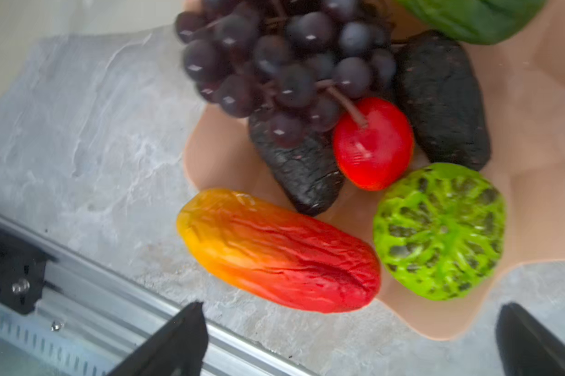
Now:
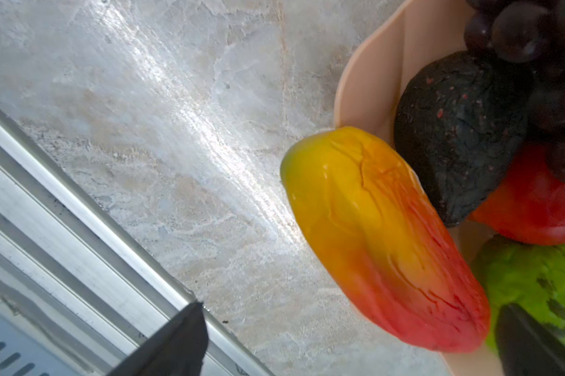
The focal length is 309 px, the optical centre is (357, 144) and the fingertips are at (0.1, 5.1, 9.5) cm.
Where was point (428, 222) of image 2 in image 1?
[256, 221]
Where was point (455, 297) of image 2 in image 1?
[304, 262]
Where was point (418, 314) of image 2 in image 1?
[288, 287]
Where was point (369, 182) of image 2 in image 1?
[195, 221]
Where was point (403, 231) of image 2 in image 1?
[219, 238]
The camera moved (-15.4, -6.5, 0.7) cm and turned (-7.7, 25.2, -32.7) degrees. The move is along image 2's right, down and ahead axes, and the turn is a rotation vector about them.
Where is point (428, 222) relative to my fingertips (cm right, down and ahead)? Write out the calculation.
Same point in image 1: (256, 221)
Lens distortion: small
Corrected for the turn = (256, 221) rotated by (7.7, -25.2, 32.7) degrees = (52, 64)
Parallax in x = 52 - 428 = -376 px
Pixels from centre = 52 - 357 = -305 px
Depth = (focal length · move right - pixels from centre · move ahead) / parallax = (309 · (-15.4) - (-305) · 0.7) / (-376) = (-4758.6 - (-213.5)) / (-376) = -4545.1 / (-376) = 12.1 cm
Right of the camera ≈ 2.8 cm
Down from the camera ≈ 2.9 cm
From the fingertips = (right, down, depth) - fingertips = (2.8, 2.9, 12.1) - (0.1, 5.1, 9.5) = (2.7, -2.2, 2.6) cm
If I closed now, would that point be between the fingertips? no
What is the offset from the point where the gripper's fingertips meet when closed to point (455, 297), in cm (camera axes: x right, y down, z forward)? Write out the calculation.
Same point in image 1: (304, 262)
Lens distortion: small
Corrected for the turn = (304, 262) rotated by (7.7, -25.2, 32.7) degrees = (93, 141)
Parallax in x = 93 - 455 = -362 px
Pixels from centre = 93 - 357 = -264 px
Depth = (focal length · move right - pixels from centre · move ahead) / parallax = (309 · (-15.4) - (-264) · 0.7) / (-362) = (-4758.6 - (-184.8)) / (-362) = -4573.8 / (-362) = 12.6 cm
Right of the camera ≈ 4.1 cm
Down from the camera ≈ 5.9 cm
From the fingertips = (right, down, depth) - fingertips = (4.1, 5.9, 12.6) - (0.1, 5.1, 9.5) = (4.0, 0.8, 3.1) cm
If I closed now, would that point be between the fingertips? no
